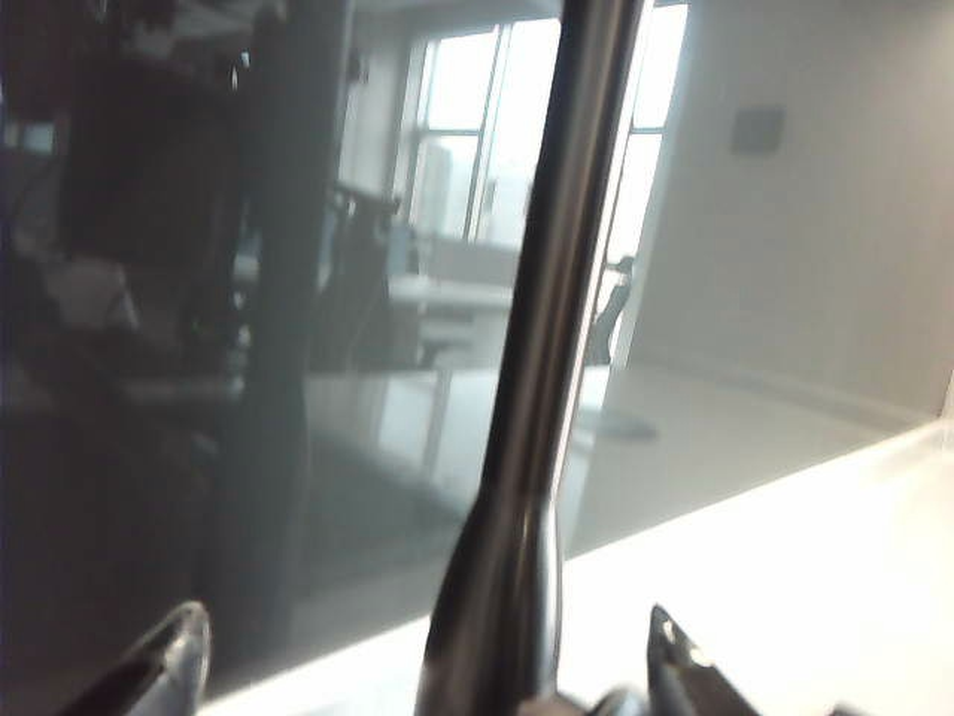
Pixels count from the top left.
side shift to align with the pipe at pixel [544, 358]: 23 mm to the right.
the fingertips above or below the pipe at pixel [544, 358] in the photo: Below.
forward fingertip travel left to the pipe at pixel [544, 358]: 99 mm.
